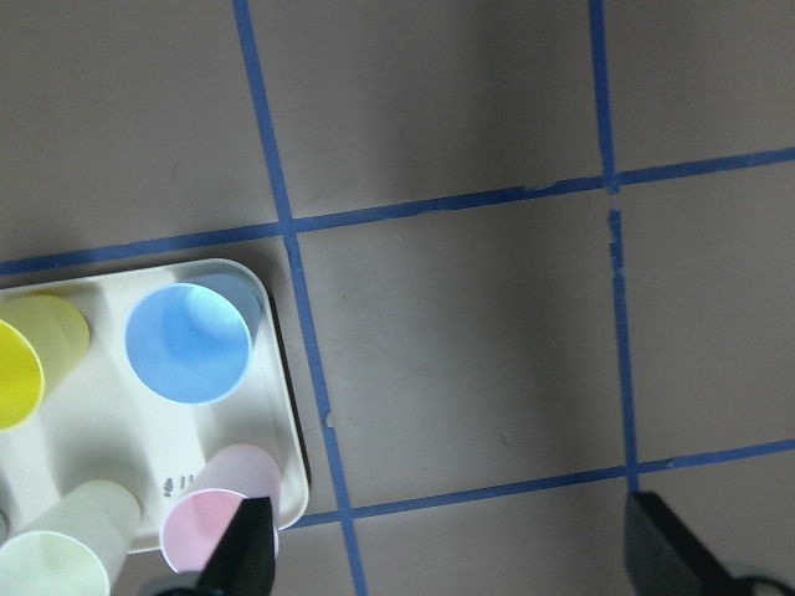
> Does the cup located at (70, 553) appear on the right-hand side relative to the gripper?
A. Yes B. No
B
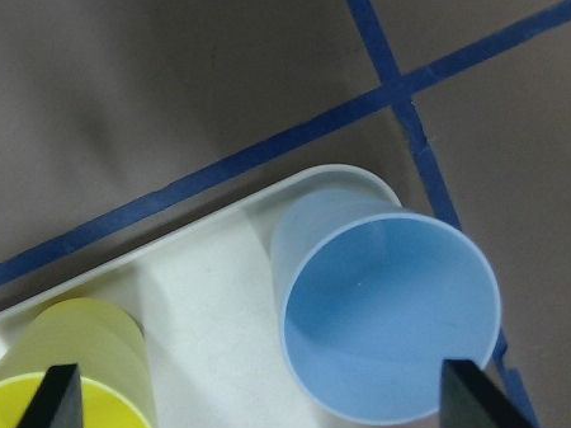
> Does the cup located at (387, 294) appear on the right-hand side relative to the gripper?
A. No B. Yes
B
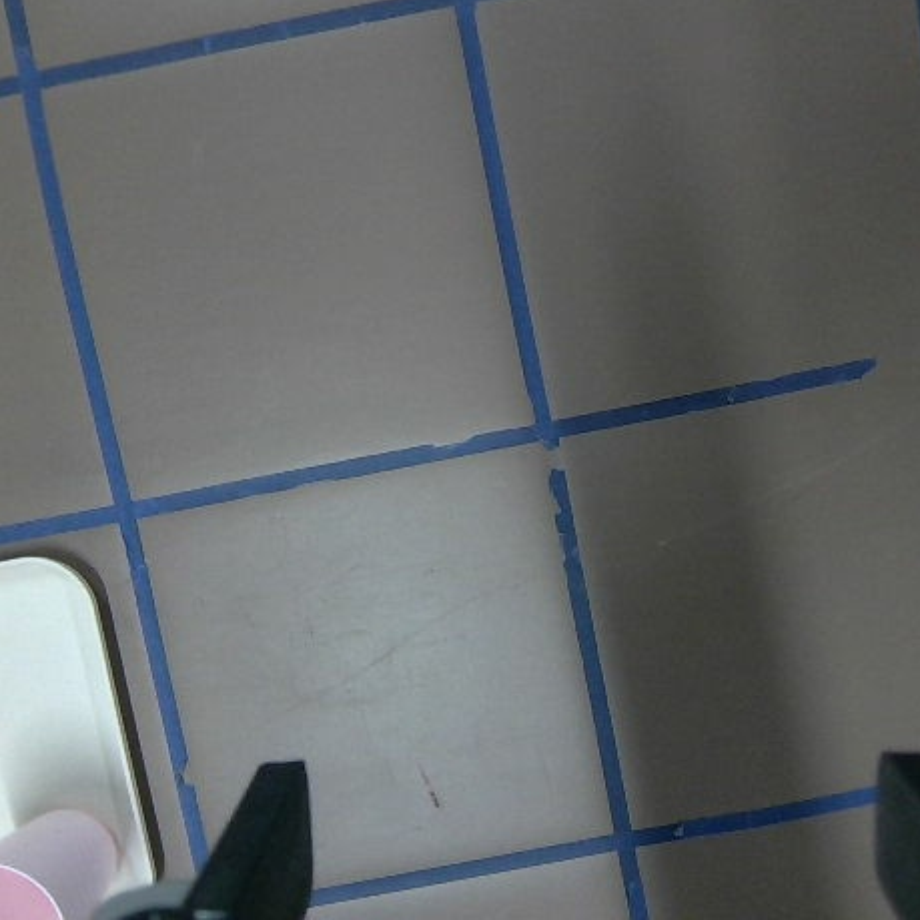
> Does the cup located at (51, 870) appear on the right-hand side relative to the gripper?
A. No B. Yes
A
